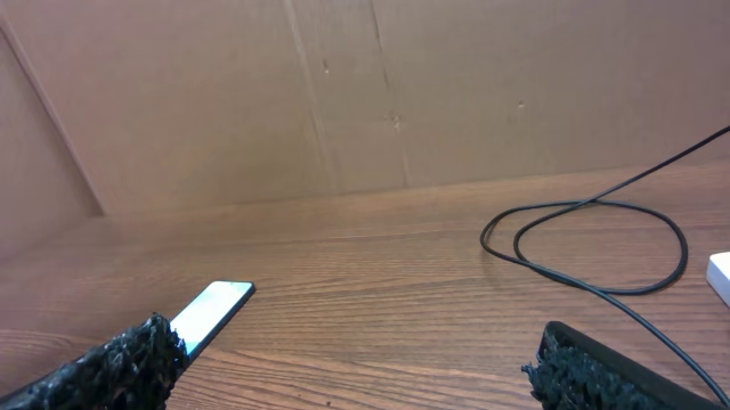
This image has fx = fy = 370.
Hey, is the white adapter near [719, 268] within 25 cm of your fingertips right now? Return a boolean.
false
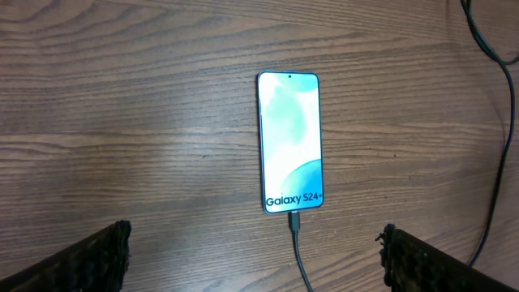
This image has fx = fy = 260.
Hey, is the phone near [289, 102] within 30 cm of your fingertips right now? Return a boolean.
true
